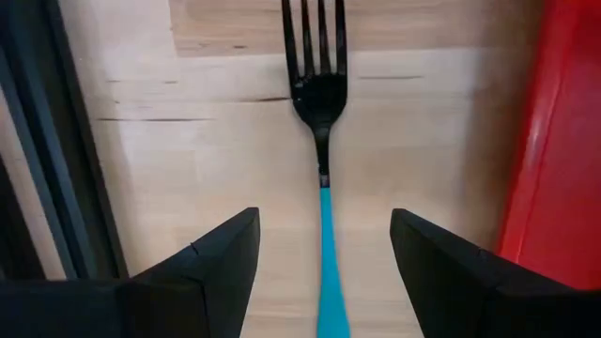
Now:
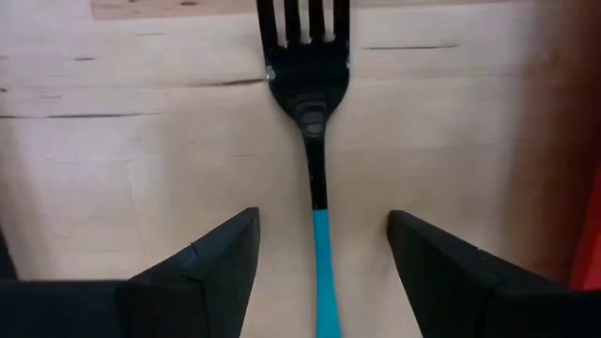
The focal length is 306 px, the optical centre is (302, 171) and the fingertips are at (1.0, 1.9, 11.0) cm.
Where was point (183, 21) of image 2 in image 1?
[236, 58]
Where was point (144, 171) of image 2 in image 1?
[204, 158]
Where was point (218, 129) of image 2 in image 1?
[255, 131]
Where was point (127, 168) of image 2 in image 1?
[193, 156]
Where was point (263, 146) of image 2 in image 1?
[286, 144]
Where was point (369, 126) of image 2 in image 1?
[361, 131]
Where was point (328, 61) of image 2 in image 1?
[332, 86]
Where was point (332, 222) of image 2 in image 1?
[334, 197]
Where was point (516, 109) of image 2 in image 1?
[466, 122]
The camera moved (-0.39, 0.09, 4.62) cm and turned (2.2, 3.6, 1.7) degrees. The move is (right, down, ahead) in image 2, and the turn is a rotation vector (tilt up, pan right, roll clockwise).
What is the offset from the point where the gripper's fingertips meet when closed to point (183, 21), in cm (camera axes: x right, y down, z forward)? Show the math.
In image 1: (236, 58)
Lens distortion: small
Without the rotation = (236, 58) rotated by (-2.2, -3.6, -1.7) degrees = (213, 72)
Shift in y = 72 - 21 = 51 px
Pixels from centre = 72 - 171 = -99 px
Depth = (focal length × move down - pixels from centre × move ahead) / shift = (306 × 0.09 - (-99) × 4.62) / 51 = (27.54 - (-457.38)) / 51 = 484.92 / 51 = 9.5 cm
Right of the camera = (x - centre x) × depth / focal length = (183 - 302) × 9.5 / 306 = -3.7 cm
Down from the camera = (y - centre y) × depth / focal length = (21 - 171) × 9.5 / 306 = -4.7 cm
Offset = (right, down, depth) - fingertips = (-3.7, -4.7, 9.5) - (1.0, 1.9, 11.0) = (-4.7, -6.6, -1.5) cm
If I closed now, would that point be between the fingertips? no
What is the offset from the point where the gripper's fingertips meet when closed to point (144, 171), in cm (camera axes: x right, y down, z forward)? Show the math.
In image 1: (204, 158)
Lens distortion: small
Without the rotation = (204, 158) rotated by (-2.2, -3.6, -1.7) degrees = (182, 173)
Shift in x = 182 - 144 = 38 px
Pixels from centre = 182 - 302 = -120 px
Depth = (focal length × move right - pixels from centre × move ahead) / shift = (306 × (-0.39) - (-120) × 4.62) / 38 = (-119.34 - (-554.4)) / 38 = 435.06 / 38 = 11.4 cm
Right of the camera = (x - centre x) × depth / focal length = (144 - 302) × 11.4 / 306 = -5.9 cm
Down from the camera = (y - centre y) × depth / focal length = (171 - 171) × 11.4 / 306 = 0.0 cm
Offset = (right, down, depth) - fingertips = (-5.9, 0.0, 11.4) - (1.0, 1.9, 11.0) = (-6.9, -1.9, 0.4) cm
If I closed now, would that point be between the fingertips? no
